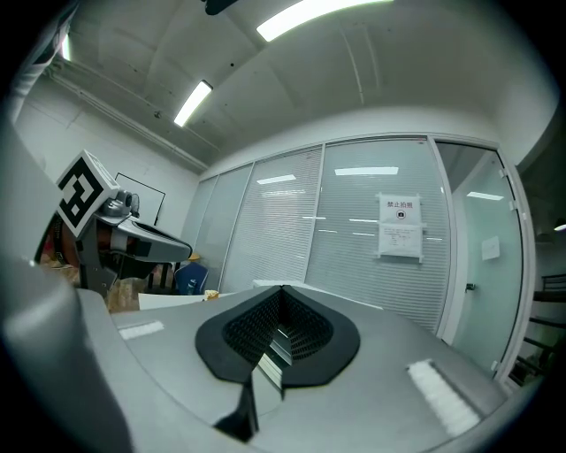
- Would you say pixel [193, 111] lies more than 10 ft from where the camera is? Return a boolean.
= false
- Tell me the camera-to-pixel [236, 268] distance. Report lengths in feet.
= 4.7
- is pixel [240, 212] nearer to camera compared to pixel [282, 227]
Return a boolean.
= false
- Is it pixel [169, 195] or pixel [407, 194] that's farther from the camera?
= pixel [169, 195]
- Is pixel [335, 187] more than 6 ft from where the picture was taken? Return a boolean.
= false
